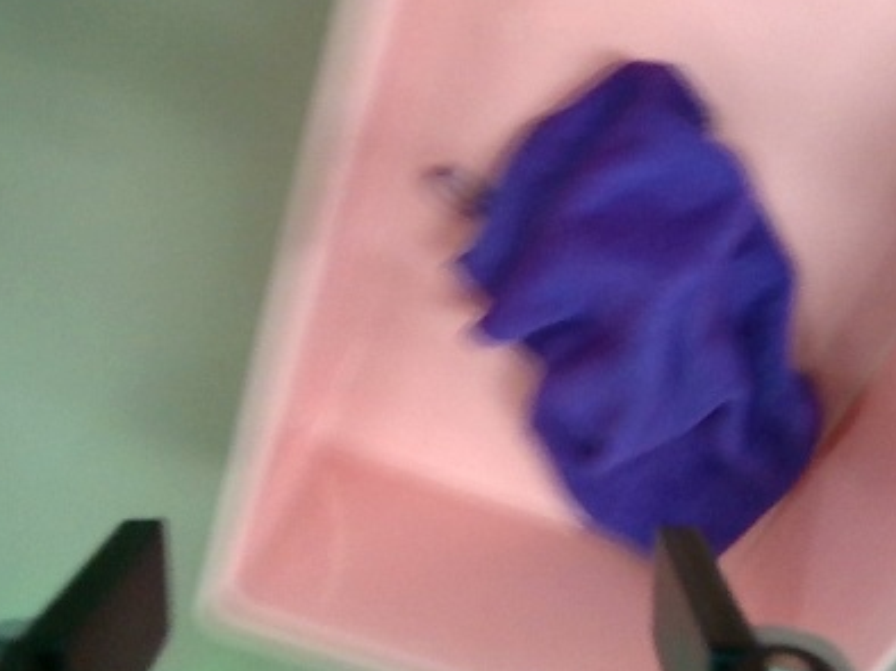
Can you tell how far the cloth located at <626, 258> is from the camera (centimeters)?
The camera is 32.6 cm from the cloth located at <626, 258>.

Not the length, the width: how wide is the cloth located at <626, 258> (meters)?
It's about 0.109 m across.

